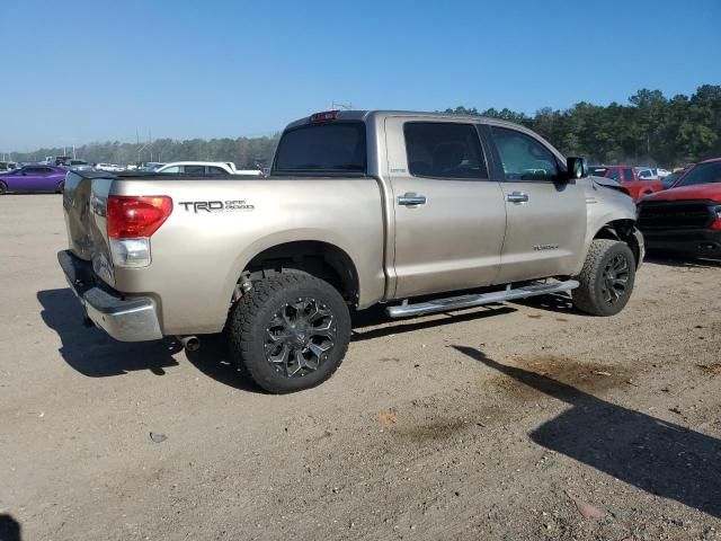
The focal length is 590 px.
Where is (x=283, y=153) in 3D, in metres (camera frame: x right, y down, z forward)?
(-0.76, -1.15, 5.86)

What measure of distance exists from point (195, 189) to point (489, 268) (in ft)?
8.77

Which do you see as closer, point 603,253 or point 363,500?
point 363,500

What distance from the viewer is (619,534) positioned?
2596 millimetres

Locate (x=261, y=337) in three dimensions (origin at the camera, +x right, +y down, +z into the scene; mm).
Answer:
(-648, 441, 3910)

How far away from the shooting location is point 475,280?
511 cm

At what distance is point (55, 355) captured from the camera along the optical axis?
192 inches

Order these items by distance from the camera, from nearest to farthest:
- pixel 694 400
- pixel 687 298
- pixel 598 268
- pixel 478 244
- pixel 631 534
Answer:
pixel 631 534 → pixel 694 400 → pixel 478 244 → pixel 598 268 → pixel 687 298

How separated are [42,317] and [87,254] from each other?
7.22 feet

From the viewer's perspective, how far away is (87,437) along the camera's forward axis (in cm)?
351

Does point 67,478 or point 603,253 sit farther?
point 603,253

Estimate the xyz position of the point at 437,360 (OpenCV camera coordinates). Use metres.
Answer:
(0.63, 0.73, 4.86)

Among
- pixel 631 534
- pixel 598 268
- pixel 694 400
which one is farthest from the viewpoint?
pixel 598 268

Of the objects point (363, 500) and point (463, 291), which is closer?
point (363, 500)

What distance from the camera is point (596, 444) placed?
11.2 feet

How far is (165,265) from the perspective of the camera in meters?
3.55

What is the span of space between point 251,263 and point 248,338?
0.58 meters

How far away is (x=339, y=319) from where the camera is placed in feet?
13.9

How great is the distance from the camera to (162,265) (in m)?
3.55

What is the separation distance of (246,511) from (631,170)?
21.6 meters

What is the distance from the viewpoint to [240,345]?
12.7ft

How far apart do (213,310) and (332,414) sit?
102 cm

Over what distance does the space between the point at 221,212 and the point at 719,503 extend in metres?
3.08
